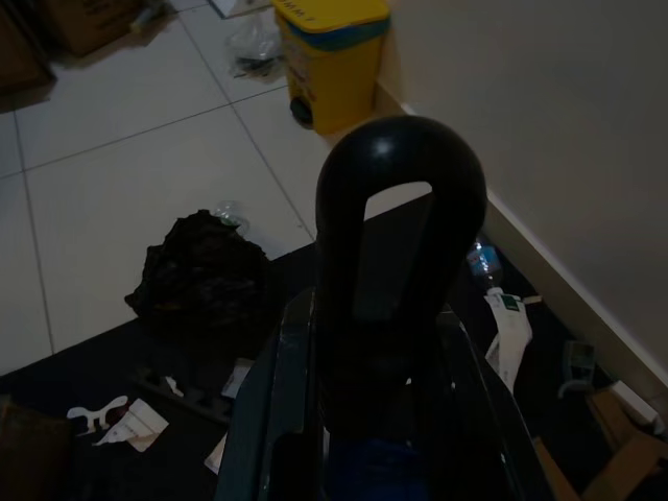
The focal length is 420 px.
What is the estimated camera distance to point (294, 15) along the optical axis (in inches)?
31.87

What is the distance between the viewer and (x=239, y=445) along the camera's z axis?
0.06 meters

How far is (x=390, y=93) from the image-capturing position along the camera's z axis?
3.130 feet

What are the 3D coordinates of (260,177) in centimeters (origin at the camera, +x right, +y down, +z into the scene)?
(-16.7, -16.4, 92.3)

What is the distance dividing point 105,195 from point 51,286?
0.22 metres

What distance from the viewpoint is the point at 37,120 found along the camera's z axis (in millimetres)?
1011

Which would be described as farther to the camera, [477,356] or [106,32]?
[106,32]

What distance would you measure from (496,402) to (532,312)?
75.1 centimetres

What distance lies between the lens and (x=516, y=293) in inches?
29.86

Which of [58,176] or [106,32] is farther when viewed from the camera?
[106,32]

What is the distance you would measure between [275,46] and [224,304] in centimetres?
73.2

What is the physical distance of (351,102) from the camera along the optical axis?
95.7 cm

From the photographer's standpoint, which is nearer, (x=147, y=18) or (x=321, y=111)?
(x=321, y=111)

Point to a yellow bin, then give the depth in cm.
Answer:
(331,47), 81.5 cm

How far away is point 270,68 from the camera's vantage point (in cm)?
111.8

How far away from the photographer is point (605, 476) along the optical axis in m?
0.59

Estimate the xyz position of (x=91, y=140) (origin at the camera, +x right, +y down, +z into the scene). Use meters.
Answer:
(-0.580, -0.265, 0.976)

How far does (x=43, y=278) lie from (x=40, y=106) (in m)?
0.52
